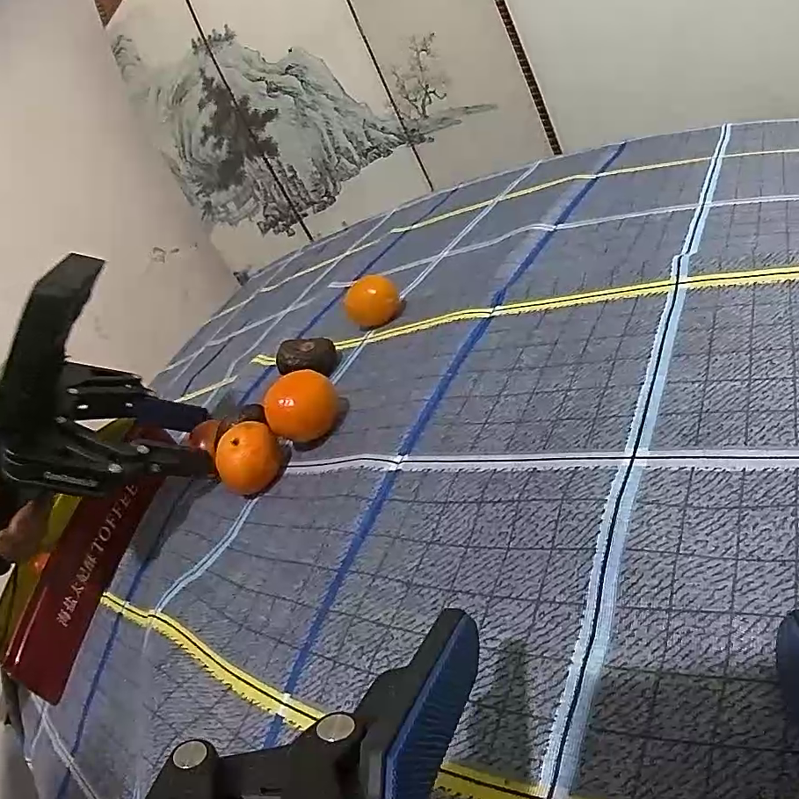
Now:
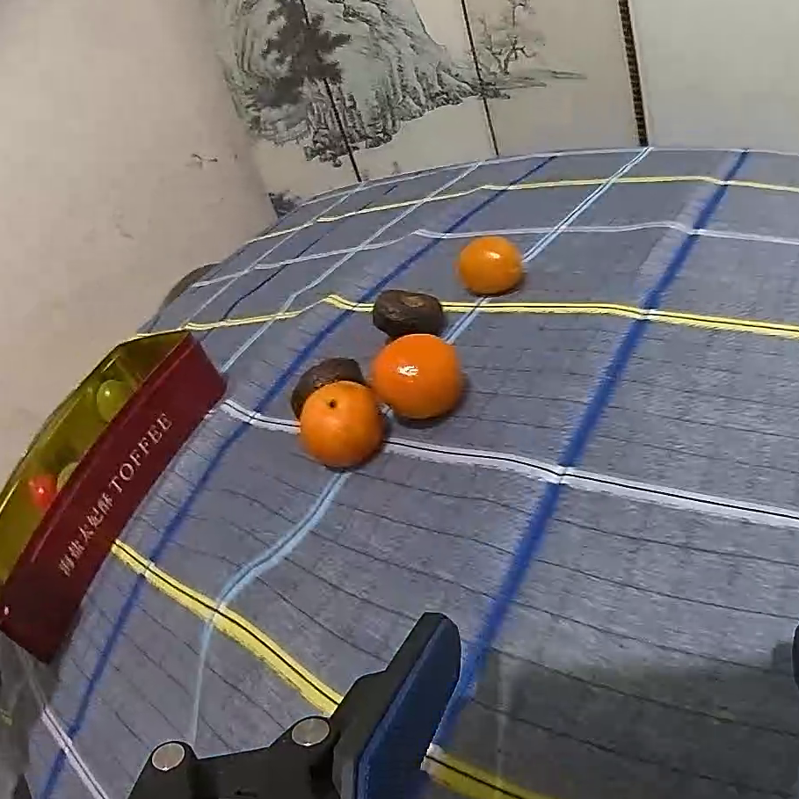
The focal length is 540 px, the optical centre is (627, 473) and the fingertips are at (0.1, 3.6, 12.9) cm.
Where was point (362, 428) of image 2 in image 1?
[258, 457]
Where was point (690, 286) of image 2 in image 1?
[535, 277]
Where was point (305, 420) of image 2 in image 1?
[218, 460]
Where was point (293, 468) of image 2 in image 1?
[221, 502]
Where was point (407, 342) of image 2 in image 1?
[286, 379]
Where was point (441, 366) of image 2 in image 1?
[313, 394]
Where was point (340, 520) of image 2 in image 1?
[248, 535]
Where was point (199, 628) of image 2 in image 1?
[149, 637]
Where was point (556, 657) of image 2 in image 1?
[370, 609]
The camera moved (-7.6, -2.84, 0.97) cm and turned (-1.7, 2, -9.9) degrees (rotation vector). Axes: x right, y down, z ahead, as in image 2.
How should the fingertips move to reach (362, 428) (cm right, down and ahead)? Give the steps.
In image 1: (258, 457)
Lens distortion: too large to triangulate
Depth ≈ 20.5 cm
Right of the camera ≈ -11.0 cm
Down from the camera ≈ -1.9 cm
From the fingertips = (right, down, depth) − fingertips = (-11.0, -1.9, 20.5) − (0.1, 3.6, 12.9) = (-11.1, -5.5, 7.6) cm
Is that point where the fingertips would close? no
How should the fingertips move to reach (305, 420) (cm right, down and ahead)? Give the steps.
In image 1: (218, 460)
Lens distortion: too large to triangulate
Depth ≈ 20.1 cm
Right of the camera ≈ -13.8 cm
Down from the camera ≈ -2.3 cm
From the fingertips = (right, down, depth) − fingertips = (-13.8, -2.3, 20.1) − (0.1, 3.6, 12.9) = (-13.9, -5.9, 7.2) cm
Is that point where the fingertips would close? no
